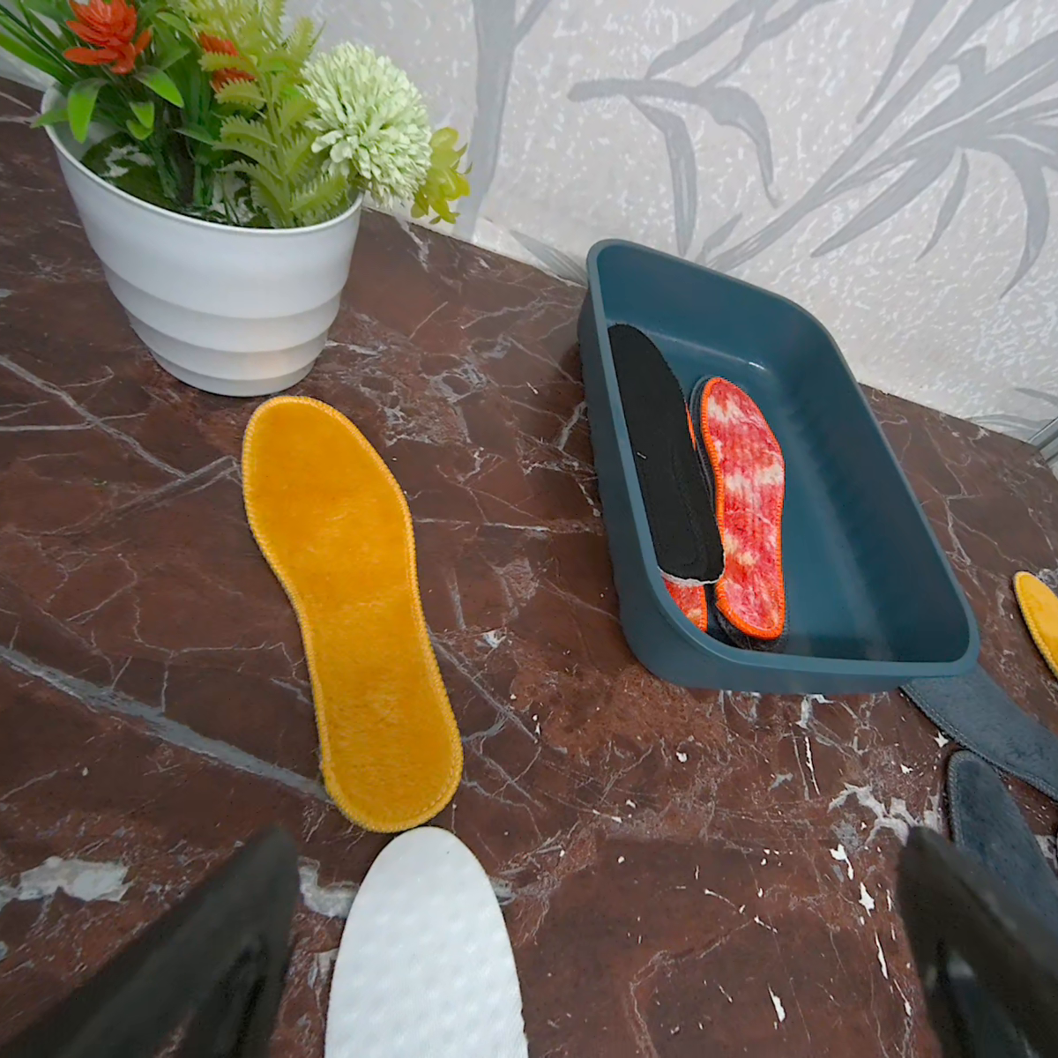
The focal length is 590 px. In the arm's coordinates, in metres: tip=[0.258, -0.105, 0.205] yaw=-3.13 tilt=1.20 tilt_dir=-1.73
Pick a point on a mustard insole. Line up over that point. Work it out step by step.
Mustard insole: pixel (346, 585)
Where the gripper would land: (406, 976)
Gap right in the picture ≈ -0.061 m
Gap up in the picture ≈ 0.151 m
Picture right, in the arm's axes = (cos(yaw), sin(yaw)) = (cos(-3.13), sin(-3.13)) = (-1.000, -0.012)
Picture up, in the arm's axes = (-sin(yaw), cos(yaw)) = (0.012, -1.000)
Move = gap right * picture right + gap up * picture up = -0.061 * (-1.000, -0.012) + 0.151 * (0.012, -1.000) = (0.063, -0.150) m
Goal = tip + move = (0.258, -0.105) + (0.063, -0.150) = (0.321, -0.255) m
Distance to move = sqrt(0.063^2 + (-0.150)^2) = 0.163 m
Already lined up (within 0.02 m)? 0.163 >= 0.02, so no
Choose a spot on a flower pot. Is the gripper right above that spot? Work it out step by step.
Flower pot: pixel (219, 294)
Where the gripper would land: (406, 976)
Gap right in the picture ≈ -0.147 m
Gap up in the picture ≈ 0.234 m
Picture right, in the arm's axes = (cos(yaw), sin(yaw)) = (cos(-3.13), sin(-3.13)) = (-1.000, -0.012)
Picture up, in the arm's axes = (-sin(yaw), cos(yaw)) = (0.012, -1.000)
Move = gap right * picture right + gap up * picture up = -0.147 * (-1.000, -0.012) + 0.234 * (0.012, -1.000) = (0.150, -0.232) m
Goal = tip + move = (0.258, -0.105) + (0.150, -0.232) = (0.408, -0.337) m
Distance to move = sqrt(0.150^2 + (-0.232)^2) = 0.276 m
Lined up (within 0.02 m)? 0.276 >= 0.02, so no
